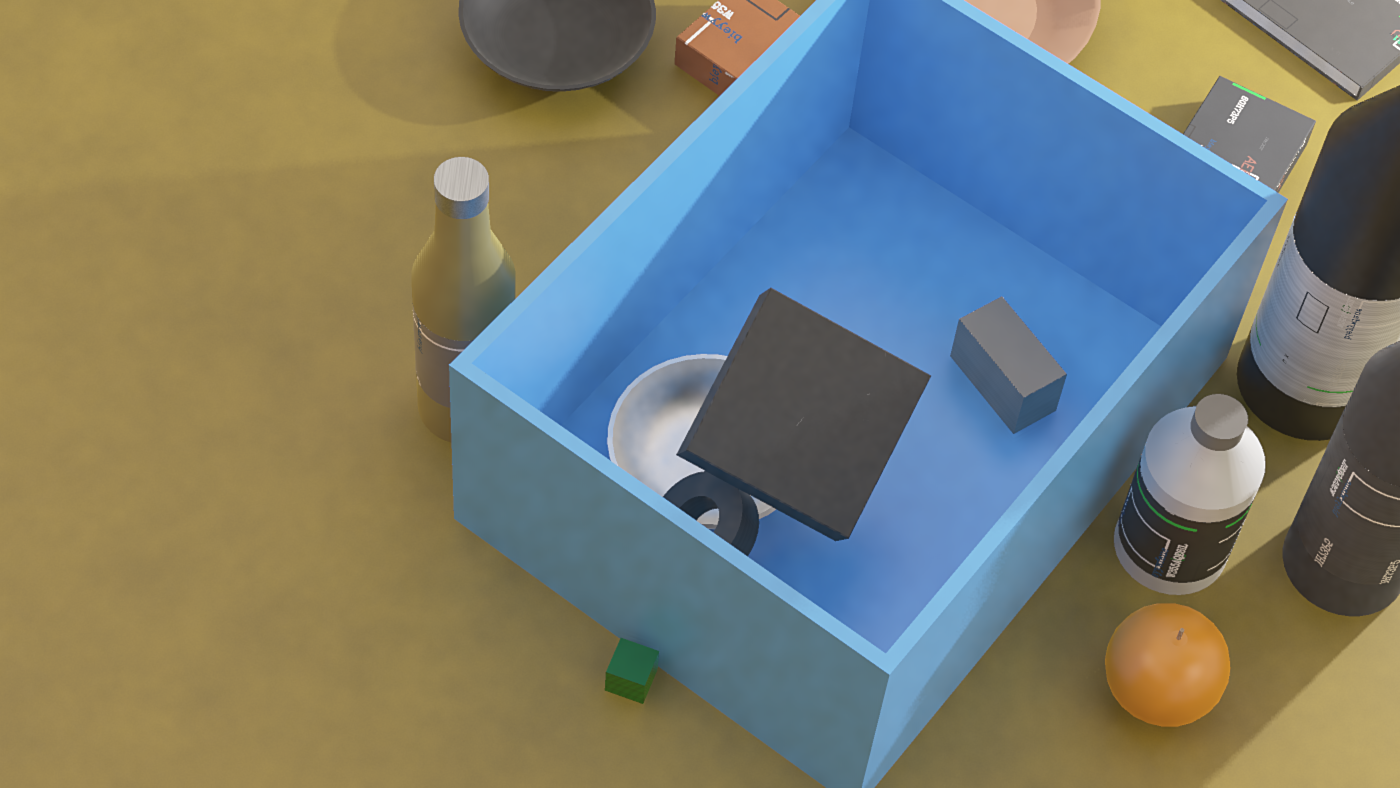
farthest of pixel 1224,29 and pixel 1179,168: pixel 1224,29
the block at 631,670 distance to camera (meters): 1.65
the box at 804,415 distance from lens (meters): 1.64
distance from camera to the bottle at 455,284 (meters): 1.63
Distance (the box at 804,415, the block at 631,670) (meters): 0.18
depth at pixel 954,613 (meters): 1.55
